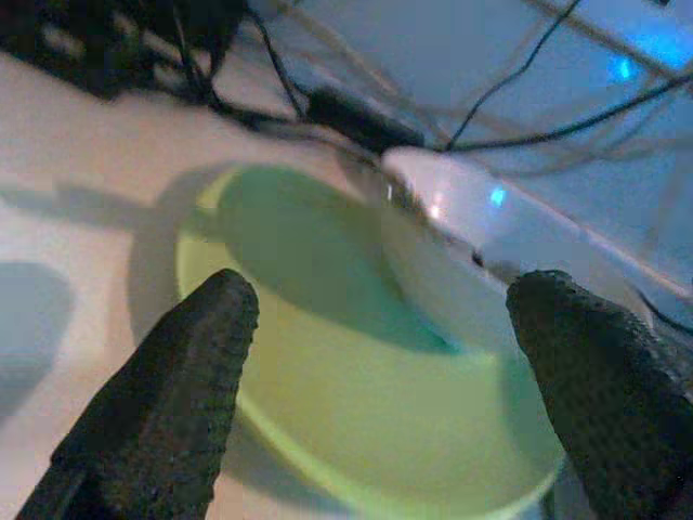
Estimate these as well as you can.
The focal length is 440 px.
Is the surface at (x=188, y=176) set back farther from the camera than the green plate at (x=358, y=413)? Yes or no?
Yes
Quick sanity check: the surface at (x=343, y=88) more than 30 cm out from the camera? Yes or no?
Yes
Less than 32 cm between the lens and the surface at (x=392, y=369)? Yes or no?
Yes
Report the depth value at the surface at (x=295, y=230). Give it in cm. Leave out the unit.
25.3
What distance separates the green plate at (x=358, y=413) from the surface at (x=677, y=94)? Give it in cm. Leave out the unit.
43.1
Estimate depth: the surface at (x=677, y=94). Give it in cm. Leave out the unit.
39.8
